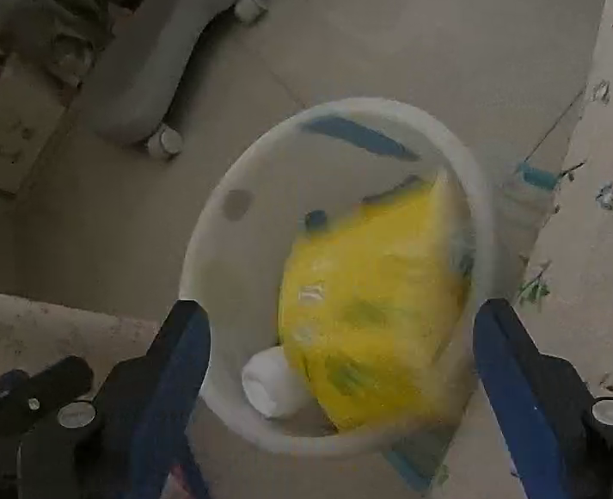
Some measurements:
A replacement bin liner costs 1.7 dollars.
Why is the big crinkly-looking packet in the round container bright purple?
The packet isn't purple; it is bright yellow.
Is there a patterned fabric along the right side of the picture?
Yes, a pale fabric with a small plant-like pattern runs along the right side.
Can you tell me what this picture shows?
It's a view looking down past two dark gripper fingers at a round, pale bin holding a yellow packet and a white object, with a floor and patterned fabric around it.
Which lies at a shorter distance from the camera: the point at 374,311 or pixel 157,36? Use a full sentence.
Of the point at 374,311 and pixel 157,36, the shallower in depth is the point at 374,311.
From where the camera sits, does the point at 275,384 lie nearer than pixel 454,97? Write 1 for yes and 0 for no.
1
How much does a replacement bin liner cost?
A replacement bin liner costs 1.7 dollars.
